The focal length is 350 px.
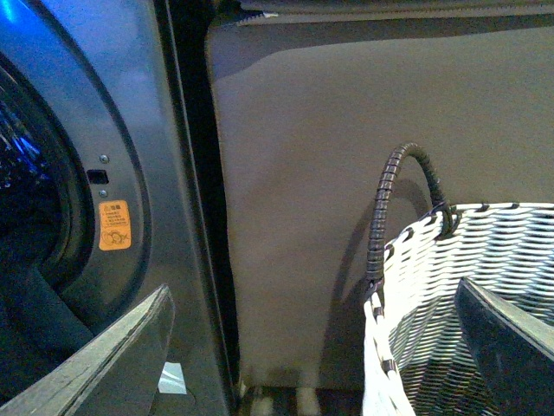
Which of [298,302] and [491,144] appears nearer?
[491,144]

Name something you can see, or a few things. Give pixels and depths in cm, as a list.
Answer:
- white woven basket (485,251): 35.7 cm

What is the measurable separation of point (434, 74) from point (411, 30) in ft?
0.13

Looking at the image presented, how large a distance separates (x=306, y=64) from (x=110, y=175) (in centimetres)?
21.6

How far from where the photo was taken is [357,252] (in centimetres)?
37.9

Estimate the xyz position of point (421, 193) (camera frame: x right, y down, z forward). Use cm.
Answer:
(14.5, -1.9, 34.6)

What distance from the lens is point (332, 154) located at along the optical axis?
325 millimetres

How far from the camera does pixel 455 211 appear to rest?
319 millimetres

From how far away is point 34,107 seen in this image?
310 mm

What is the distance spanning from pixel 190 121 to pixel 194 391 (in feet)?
1.35

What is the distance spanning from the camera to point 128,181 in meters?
0.34

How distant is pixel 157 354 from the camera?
89 millimetres

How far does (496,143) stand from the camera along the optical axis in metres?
0.31

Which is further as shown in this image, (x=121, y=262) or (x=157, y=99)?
(x=121, y=262)

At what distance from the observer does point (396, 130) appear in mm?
308

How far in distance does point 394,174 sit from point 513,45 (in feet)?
0.52

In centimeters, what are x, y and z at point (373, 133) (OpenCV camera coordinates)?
(8.7, -7.1, 31.2)
